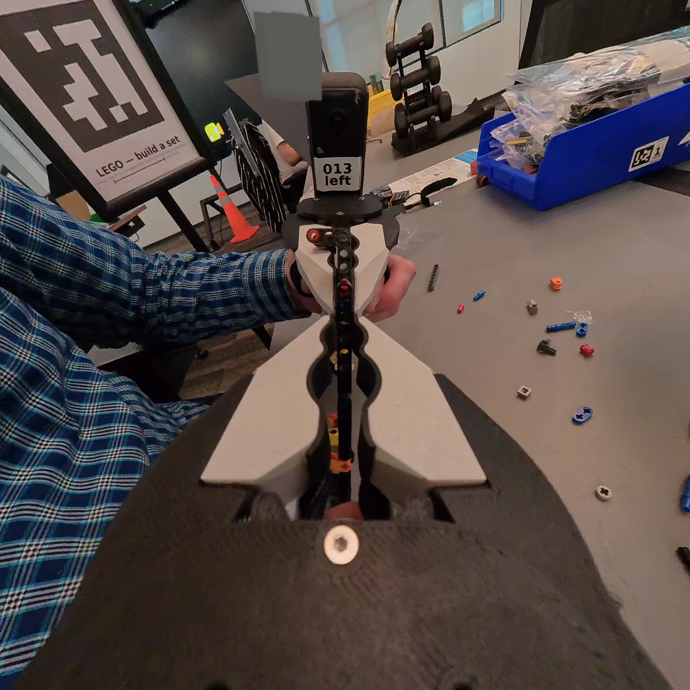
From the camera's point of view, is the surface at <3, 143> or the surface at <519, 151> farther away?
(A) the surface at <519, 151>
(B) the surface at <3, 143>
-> (B) the surface at <3, 143>
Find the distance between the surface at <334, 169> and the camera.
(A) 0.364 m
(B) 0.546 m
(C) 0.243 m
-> (C) 0.243 m
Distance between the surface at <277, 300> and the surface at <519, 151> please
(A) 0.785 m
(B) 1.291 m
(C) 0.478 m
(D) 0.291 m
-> (C) 0.478 m
